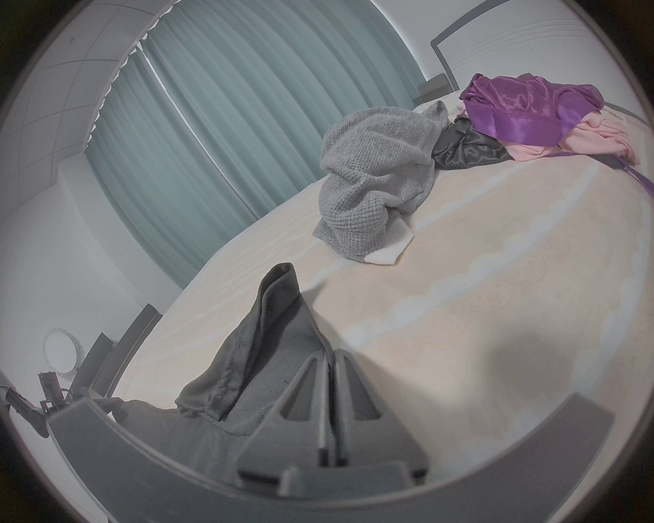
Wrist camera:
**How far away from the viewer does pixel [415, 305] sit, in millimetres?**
94 millimetres from the camera.

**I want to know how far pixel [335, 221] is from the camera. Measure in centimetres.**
Somewhere near 13.4 centimetres.

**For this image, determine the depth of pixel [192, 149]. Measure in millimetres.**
Looks like 1066 millimetres.

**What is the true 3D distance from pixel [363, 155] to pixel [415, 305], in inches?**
About 5.4 inches.

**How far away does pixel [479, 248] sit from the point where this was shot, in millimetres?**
About 94 millimetres from the camera.

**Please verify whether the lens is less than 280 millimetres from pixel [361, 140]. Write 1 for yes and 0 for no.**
1

